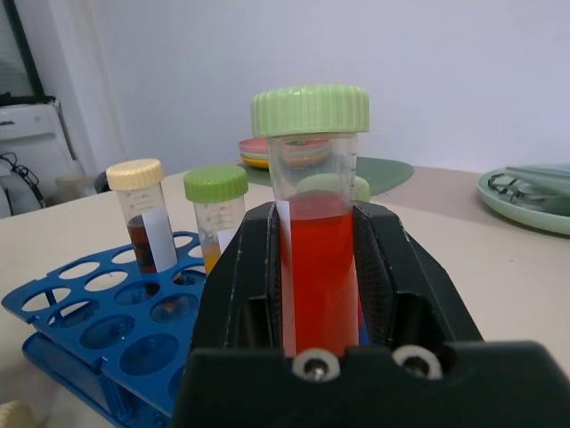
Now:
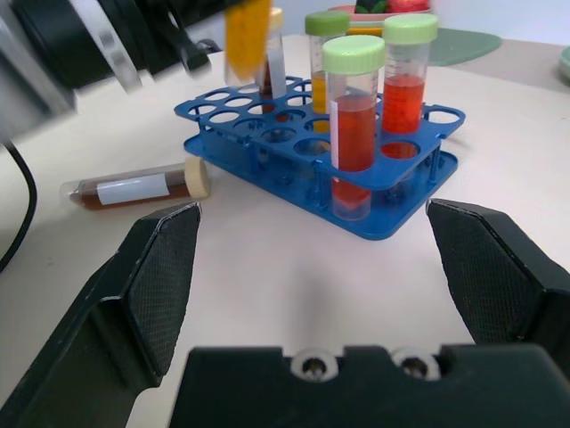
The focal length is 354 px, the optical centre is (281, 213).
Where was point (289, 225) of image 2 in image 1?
out of view
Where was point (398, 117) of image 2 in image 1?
hidden
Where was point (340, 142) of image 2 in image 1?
hidden
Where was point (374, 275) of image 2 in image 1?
out of view
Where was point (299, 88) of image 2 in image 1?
[197, 252]
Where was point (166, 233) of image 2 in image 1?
on the gripper
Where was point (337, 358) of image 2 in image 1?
on the gripper
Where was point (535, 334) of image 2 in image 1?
on the gripper
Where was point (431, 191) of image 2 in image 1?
hidden
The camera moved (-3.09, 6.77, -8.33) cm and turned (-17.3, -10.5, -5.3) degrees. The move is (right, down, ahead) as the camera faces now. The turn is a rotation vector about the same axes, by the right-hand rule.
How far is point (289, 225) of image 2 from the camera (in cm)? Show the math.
Same point in image 1: out of view, so can't triangulate
Estimated depth ≈ 25.0 cm
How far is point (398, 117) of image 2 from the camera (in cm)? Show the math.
Same point in image 1: hidden, so can't triangulate
Estimated depth ≈ 24.6 cm
